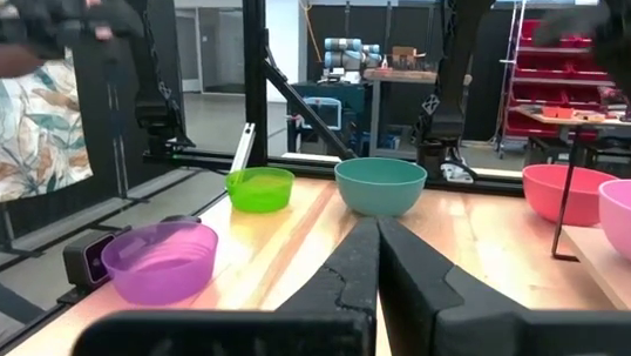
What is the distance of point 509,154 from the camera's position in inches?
162.42

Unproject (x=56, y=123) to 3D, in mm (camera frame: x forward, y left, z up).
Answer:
(2206, 1469, 309)

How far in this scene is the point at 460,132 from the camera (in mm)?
682

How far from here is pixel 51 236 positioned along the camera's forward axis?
7.471ft

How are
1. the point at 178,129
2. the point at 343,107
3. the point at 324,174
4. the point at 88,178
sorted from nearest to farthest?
1. the point at 324,174
2. the point at 178,129
3. the point at 88,178
4. the point at 343,107

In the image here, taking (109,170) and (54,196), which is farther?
(109,170)

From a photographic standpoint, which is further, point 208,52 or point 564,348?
point 208,52

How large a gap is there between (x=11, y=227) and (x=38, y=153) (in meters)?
0.424

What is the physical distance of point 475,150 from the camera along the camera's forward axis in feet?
14.301

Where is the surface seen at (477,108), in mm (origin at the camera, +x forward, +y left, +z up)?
(4283, -1901, 809)

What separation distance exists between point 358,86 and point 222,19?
2.190 m

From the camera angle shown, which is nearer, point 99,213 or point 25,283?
point 25,283

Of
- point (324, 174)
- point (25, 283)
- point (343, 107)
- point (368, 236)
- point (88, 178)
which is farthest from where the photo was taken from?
point (343, 107)

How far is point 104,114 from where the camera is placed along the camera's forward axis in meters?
2.576

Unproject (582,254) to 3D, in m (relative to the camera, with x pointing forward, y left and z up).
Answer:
(0.407, -0.300, -0.086)

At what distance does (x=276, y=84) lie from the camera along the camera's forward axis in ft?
2.511

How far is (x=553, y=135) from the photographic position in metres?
3.122

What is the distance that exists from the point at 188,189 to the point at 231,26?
2070 mm

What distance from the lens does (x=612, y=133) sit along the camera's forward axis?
271.5 cm

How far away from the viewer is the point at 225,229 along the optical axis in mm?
564

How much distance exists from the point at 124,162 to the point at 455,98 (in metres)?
2.679

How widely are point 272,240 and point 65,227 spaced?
7.813 feet

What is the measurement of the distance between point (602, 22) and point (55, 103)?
8.423 feet
